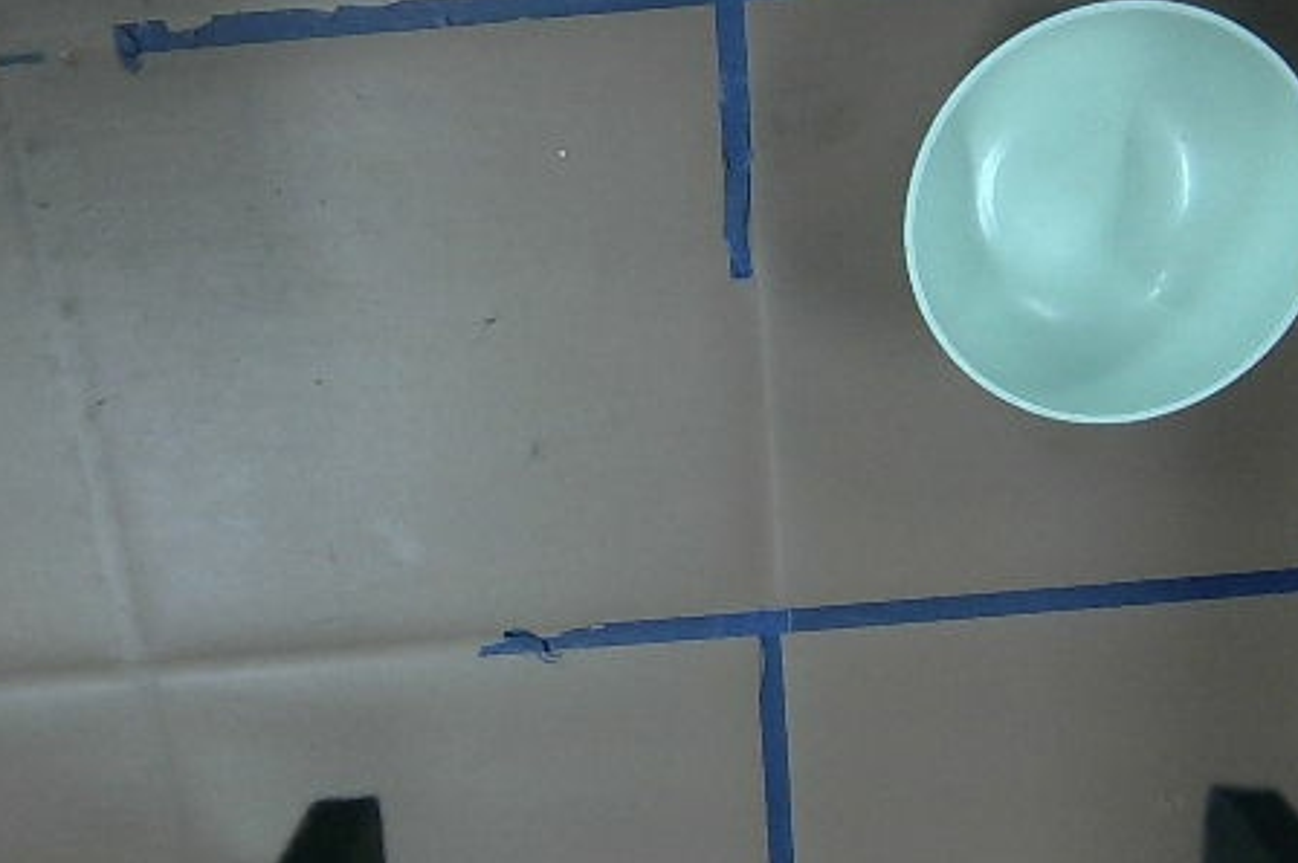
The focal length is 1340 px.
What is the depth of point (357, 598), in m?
0.511
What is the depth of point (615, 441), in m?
0.494
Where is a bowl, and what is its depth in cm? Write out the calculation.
Location: (1122, 180)
Endpoints: (1118, 1), (1118, 421)
Span in pixels = 421 - 1 = 420 px
Physical span ≈ 13.5 cm
Distance from the camera = focal length × physical span / span in pixels = 1340 × 13.5 / 420 = 43.1 cm
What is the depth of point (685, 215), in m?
0.470
